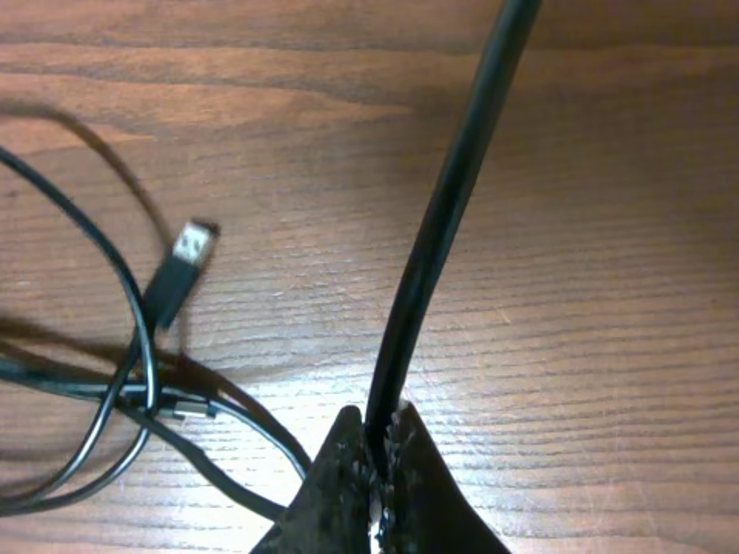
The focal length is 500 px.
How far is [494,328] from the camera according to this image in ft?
0.62

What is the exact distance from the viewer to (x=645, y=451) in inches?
7.42

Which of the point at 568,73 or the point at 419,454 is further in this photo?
the point at 568,73

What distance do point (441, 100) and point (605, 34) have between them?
0.212 feet

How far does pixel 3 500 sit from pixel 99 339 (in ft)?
0.26

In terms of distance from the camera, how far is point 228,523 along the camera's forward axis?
19.9 centimetres

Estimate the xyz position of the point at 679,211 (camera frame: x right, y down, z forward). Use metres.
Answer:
(0.115, -0.024, 0.184)

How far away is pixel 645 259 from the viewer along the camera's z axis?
7.30 inches

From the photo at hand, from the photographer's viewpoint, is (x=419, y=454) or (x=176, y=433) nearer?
(x=419, y=454)

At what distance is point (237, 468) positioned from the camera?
0.20 metres

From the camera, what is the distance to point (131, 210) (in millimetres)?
195

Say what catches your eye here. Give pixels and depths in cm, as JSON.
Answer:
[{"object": "USB plug", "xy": [191, 251], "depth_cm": 19.4}]

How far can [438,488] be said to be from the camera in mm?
65

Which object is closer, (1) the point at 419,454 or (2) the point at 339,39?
(1) the point at 419,454

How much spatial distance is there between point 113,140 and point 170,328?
0.08 metres

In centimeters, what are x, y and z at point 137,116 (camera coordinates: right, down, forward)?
(-9.1, -6.3, 19.3)

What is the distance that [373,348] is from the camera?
0.19 m

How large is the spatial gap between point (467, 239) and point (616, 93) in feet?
0.25
